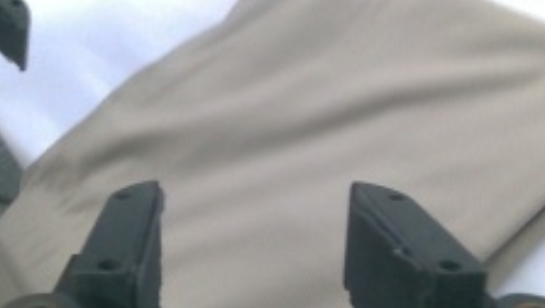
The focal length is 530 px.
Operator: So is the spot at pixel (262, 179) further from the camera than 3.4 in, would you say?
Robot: Yes.
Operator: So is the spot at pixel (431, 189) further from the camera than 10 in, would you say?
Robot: No.
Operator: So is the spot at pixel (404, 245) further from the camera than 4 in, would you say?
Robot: No.
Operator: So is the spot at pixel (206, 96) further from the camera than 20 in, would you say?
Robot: No.
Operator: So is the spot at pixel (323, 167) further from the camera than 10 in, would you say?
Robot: No.
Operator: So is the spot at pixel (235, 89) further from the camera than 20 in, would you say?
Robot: No.
